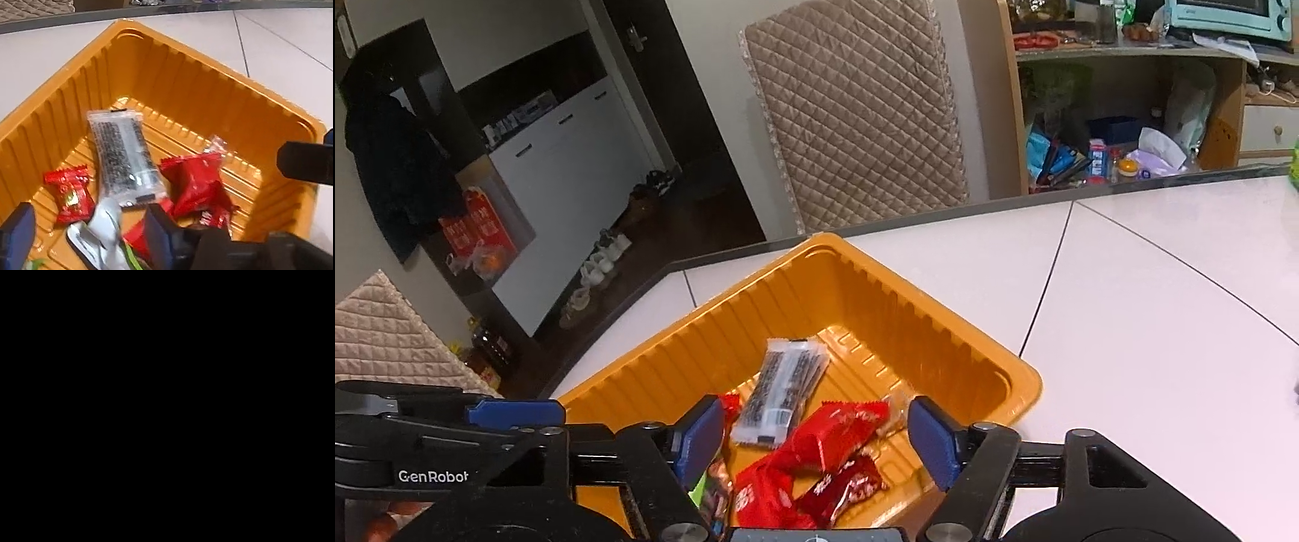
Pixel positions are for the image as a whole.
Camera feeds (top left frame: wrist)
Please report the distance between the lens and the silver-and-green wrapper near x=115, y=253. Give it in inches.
9.2 inches
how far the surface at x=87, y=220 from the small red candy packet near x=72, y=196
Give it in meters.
0.020 meters
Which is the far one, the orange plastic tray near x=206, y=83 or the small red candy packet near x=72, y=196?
the orange plastic tray
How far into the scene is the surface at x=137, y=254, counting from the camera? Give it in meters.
0.240 meters
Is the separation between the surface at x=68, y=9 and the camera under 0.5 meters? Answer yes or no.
no
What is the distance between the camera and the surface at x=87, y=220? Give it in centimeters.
25.7 centimeters
